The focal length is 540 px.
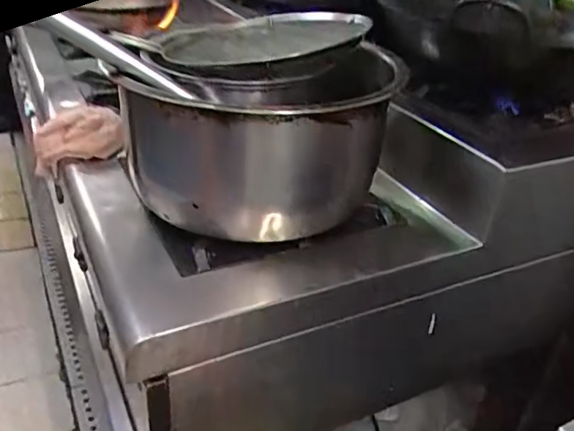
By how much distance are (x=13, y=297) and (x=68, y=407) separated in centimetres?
43.9

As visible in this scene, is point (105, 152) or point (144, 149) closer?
point (144, 149)

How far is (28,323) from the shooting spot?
1517mm

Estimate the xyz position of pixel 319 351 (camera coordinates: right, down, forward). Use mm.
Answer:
(37, 154, 617)

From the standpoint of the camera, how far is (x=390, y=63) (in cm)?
66.5

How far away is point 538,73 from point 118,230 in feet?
1.924

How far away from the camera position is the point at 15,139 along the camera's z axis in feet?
7.919

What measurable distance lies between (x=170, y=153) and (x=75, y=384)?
1.063m

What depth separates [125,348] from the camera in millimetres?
498

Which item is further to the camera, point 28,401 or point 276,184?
point 28,401

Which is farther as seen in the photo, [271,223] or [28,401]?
[28,401]

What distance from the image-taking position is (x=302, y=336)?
60.0 cm

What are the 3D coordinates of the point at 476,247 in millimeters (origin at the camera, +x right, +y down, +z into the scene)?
(233, 39, 671)

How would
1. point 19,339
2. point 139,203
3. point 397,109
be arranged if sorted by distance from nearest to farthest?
point 139,203 → point 397,109 → point 19,339

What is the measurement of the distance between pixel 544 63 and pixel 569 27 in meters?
0.285

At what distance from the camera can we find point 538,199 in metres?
0.788

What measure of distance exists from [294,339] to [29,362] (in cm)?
110.0

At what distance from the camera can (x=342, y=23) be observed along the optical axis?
0.725 metres

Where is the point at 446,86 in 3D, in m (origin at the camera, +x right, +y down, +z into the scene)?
(0.224, -0.180, 0.763)

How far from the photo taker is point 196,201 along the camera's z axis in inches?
23.49

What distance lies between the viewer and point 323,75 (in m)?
0.590

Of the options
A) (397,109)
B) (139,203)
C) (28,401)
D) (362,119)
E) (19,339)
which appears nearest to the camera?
(362,119)

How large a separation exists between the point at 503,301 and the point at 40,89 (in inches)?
34.09
